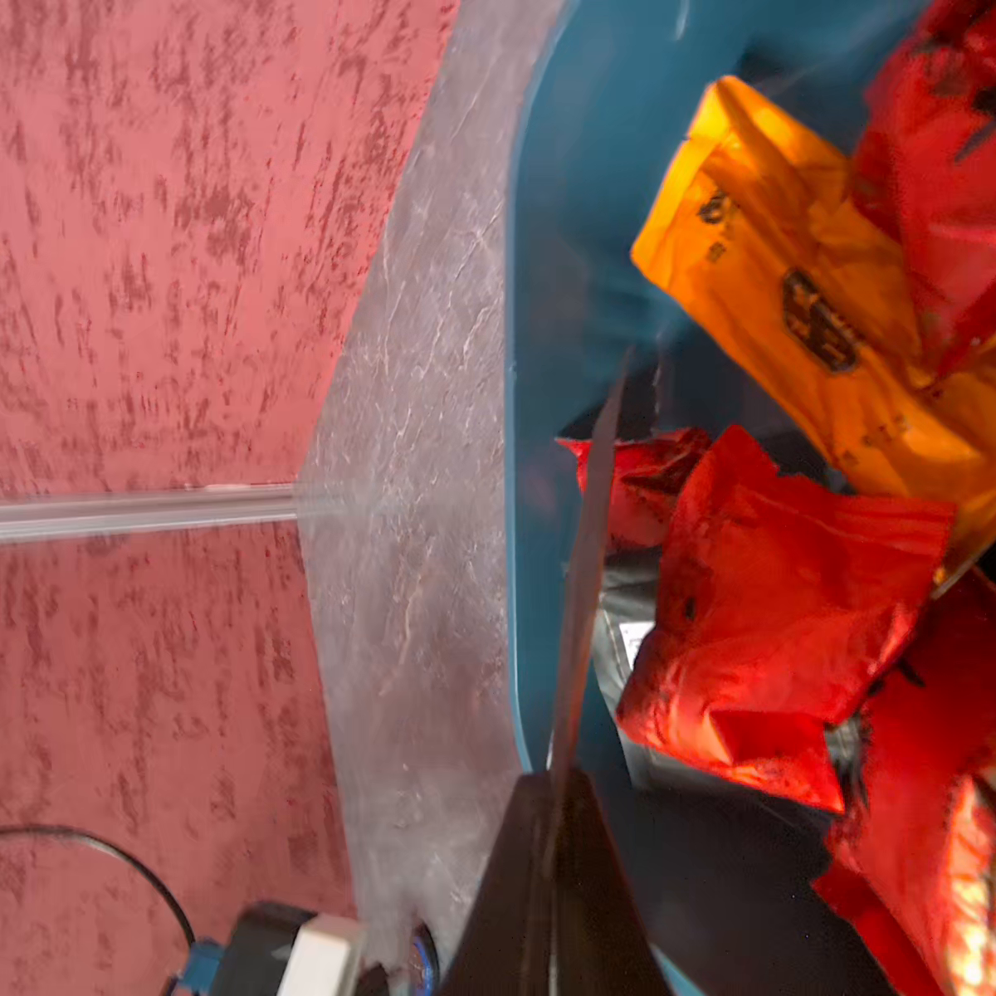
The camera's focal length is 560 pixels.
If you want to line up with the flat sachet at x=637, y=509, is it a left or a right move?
Right.
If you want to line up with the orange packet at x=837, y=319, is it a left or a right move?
Right.
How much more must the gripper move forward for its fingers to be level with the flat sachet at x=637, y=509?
7.8 centimetres.
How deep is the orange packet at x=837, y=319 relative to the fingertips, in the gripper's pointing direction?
7.4 centimetres.
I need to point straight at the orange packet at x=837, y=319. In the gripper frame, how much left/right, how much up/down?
6.9 centimetres right, 6.1 centimetres up.
